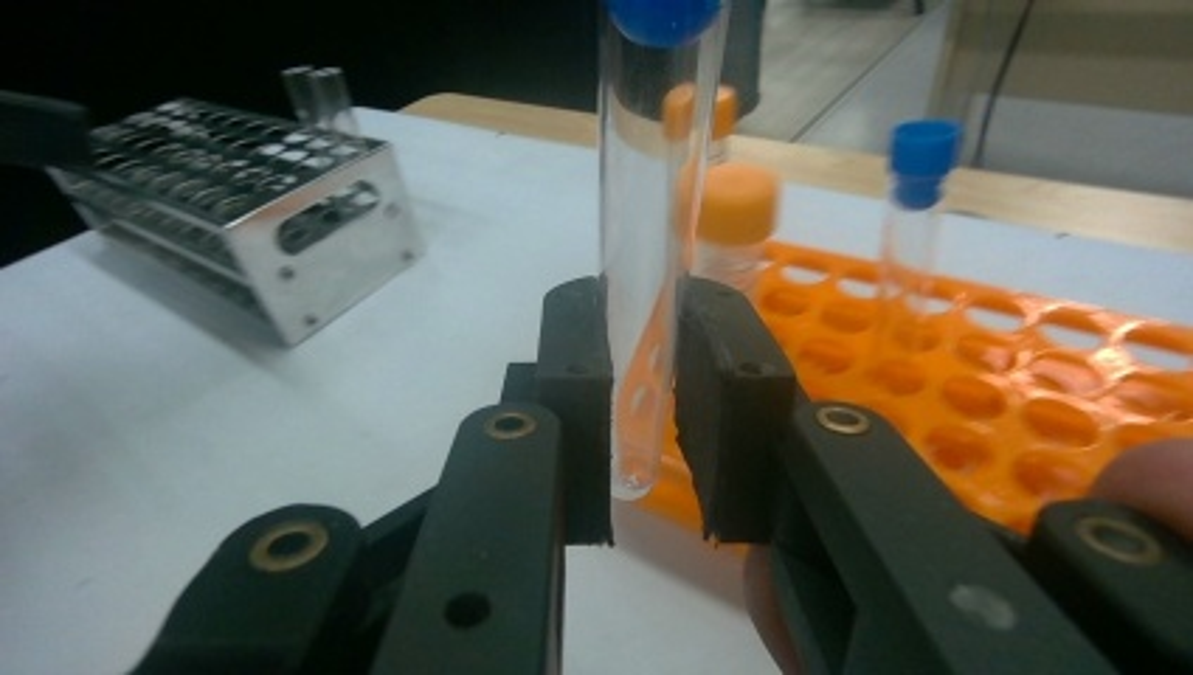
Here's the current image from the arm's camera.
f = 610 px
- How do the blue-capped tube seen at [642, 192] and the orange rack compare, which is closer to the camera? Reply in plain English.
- The blue-capped tube is closest.
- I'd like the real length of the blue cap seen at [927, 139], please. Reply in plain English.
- Roughly 2.1 cm.
